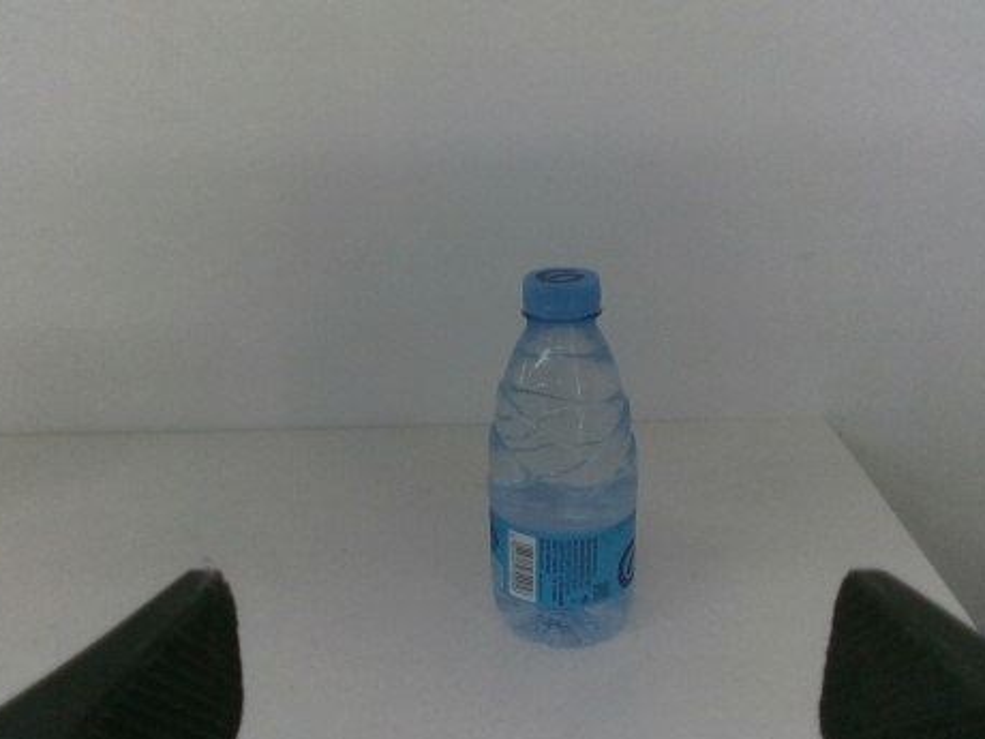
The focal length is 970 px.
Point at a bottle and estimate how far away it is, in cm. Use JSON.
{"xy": [564, 468], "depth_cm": 39.4}
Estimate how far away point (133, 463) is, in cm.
60.9
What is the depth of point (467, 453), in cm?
60.8
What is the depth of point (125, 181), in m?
0.583
